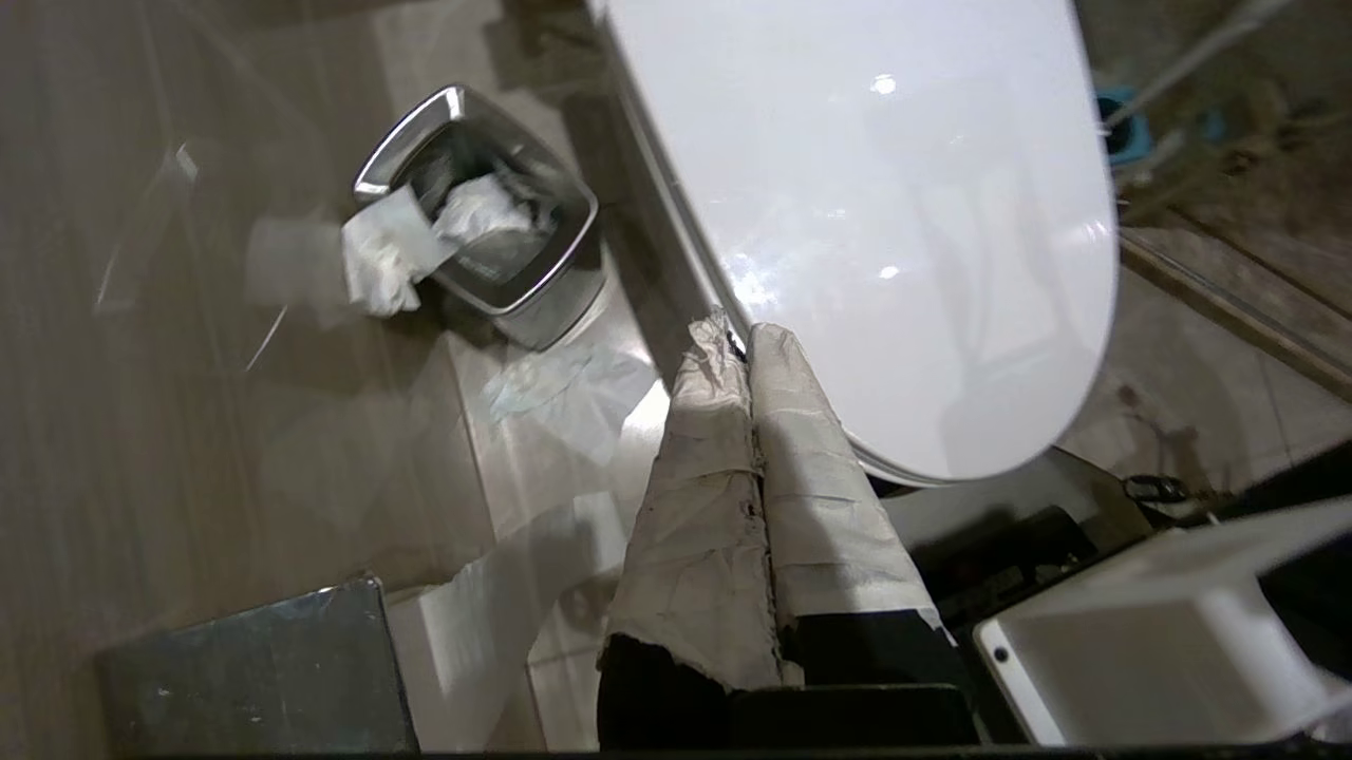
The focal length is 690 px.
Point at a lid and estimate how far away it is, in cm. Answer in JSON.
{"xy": [898, 189], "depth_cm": 56.8}
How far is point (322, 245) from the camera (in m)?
0.613
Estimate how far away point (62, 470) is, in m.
0.269
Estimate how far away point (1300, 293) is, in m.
1.032
